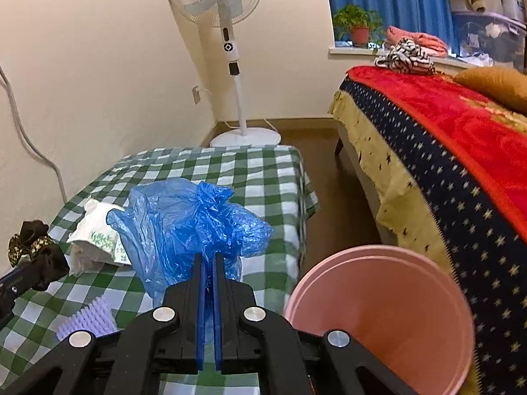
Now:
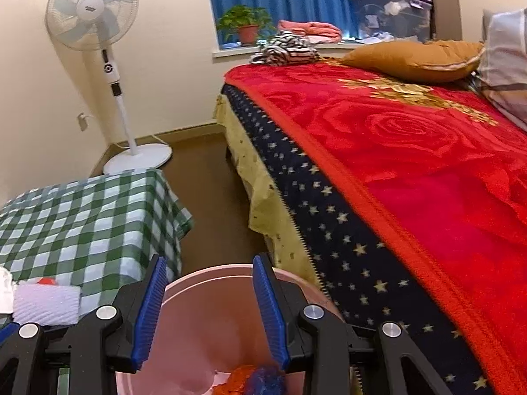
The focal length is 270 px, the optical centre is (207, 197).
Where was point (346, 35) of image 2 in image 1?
[449, 51]
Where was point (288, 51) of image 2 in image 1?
[411, 60]
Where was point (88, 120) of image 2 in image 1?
[201, 94]
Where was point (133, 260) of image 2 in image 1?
[294, 228]
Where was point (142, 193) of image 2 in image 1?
[290, 168]
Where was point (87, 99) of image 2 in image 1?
[201, 74]
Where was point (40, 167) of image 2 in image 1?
[156, 130]
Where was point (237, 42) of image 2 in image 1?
[348, 41]
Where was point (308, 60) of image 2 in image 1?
[426, 72]
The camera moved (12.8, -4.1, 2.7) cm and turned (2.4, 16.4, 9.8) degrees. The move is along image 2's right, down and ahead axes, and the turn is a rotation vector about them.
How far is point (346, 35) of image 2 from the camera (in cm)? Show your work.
Same point in image 1: (449, 51)
Lens distortion: too large to triangulate
Estimated depth ~ 180.9 cm
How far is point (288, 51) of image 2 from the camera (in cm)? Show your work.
Same point in image 1: (411, 60)
Lens distortion: too large to triangulate
Estimated depth ~ 77.7 cm
